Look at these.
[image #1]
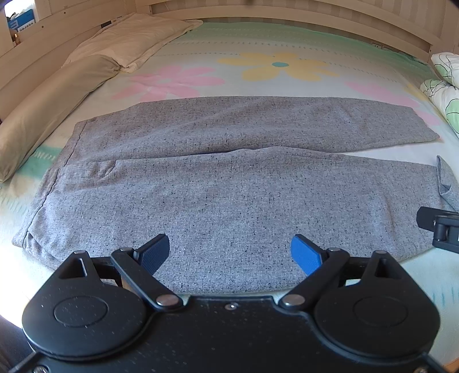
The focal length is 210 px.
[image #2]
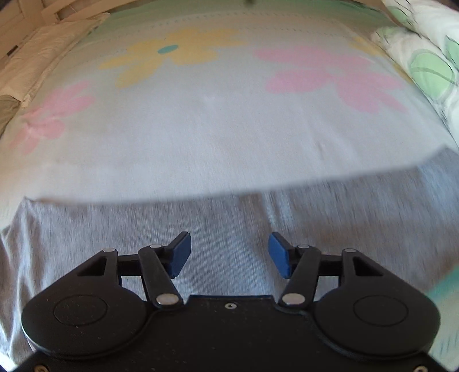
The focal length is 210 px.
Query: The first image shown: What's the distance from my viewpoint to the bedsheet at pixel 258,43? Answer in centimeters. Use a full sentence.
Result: The distance between the lens and the bedsheet at pixel 258,43 is 67.9 centimetres.
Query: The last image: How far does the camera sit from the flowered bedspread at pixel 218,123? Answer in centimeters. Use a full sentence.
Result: The flowered bedspread at pixel 218,123 appears at a camera distance of 25.3 centimetres.
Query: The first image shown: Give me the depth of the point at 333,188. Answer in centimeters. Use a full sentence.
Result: The estimated depth of the point at 333,188 from the camera is 26.5 centimetres.
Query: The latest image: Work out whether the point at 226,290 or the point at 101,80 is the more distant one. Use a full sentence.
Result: Between the point at 101,80 and the point at 226,290, the one that lies farther from the camera is the point at 101,80.
